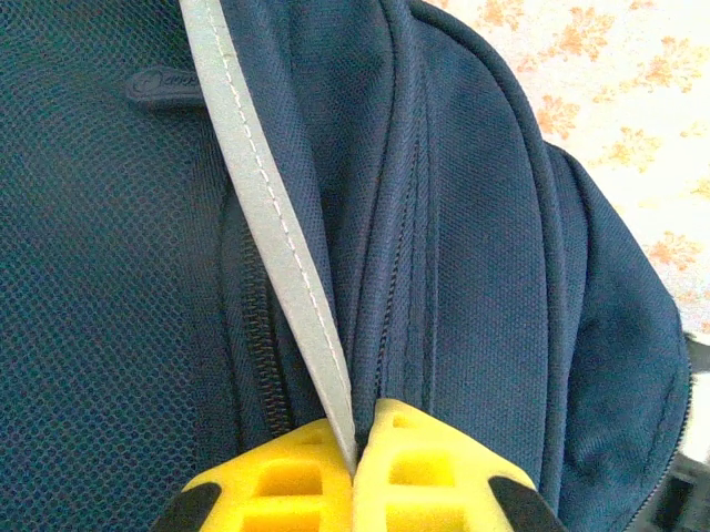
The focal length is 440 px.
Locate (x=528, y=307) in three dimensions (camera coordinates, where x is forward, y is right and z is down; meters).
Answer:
(0.114, 0.047, 0.011)

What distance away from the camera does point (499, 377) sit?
0.357ft

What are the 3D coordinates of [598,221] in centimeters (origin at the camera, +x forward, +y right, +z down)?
(13.4, 7.7, -1.4)

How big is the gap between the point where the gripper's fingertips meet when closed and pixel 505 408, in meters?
0.04

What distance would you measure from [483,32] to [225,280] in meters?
0.54

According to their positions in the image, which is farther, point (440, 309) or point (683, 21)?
point (683, 21)

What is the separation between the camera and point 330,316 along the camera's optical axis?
8.0 centimetres

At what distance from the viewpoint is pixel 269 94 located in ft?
0.30

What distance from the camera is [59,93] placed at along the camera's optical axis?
0.12 metres

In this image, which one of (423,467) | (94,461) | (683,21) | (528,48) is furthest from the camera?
(528,48)

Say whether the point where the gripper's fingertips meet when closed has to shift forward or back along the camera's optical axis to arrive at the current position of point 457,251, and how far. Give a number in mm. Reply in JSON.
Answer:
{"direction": "forward", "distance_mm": 23}

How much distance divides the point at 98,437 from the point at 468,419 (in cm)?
8.8

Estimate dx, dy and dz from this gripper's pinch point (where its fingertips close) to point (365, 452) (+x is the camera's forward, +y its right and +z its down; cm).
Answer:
(-2.3, 0.1, -0.4)

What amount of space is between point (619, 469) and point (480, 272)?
8.5 cm

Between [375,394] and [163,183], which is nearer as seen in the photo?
[375,394]

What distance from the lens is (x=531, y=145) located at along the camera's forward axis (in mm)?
127

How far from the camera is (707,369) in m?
0.19

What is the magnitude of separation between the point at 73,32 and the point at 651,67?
0.52 metres

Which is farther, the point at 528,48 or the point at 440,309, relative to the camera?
the point at 528,48

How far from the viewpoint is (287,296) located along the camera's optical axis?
0.08m

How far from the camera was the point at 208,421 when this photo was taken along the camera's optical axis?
0.340ft

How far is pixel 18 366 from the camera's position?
0.11 m

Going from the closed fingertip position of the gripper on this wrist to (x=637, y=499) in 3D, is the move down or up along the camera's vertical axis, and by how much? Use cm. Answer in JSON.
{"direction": "down", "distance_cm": 3.9}

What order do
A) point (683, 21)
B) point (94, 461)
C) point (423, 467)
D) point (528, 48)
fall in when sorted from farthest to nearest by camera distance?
point (528, 48), point (683, 21), point (94, 461), point (423, 467)

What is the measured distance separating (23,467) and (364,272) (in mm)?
91

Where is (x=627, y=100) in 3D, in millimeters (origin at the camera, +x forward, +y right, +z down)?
(471, 303, -182)

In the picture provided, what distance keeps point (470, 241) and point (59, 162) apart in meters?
0.11
